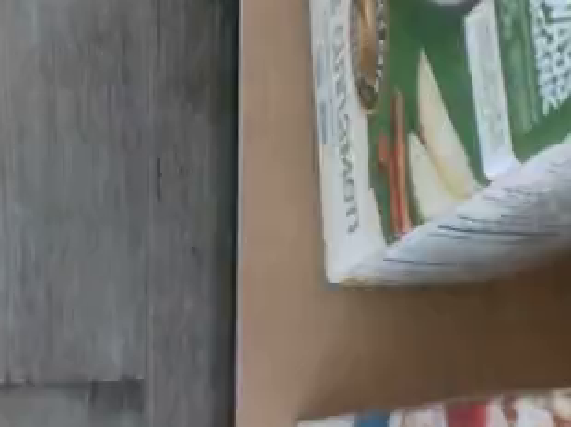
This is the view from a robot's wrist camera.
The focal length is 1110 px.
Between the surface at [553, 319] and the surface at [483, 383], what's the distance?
3.5 centimetres
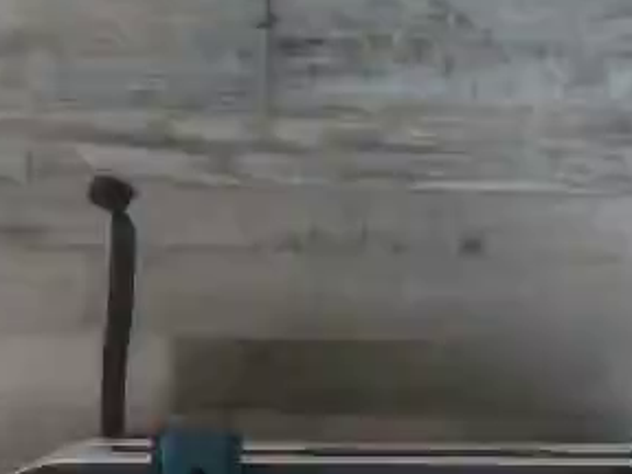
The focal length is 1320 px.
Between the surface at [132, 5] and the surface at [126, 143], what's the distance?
10.4 centimetres
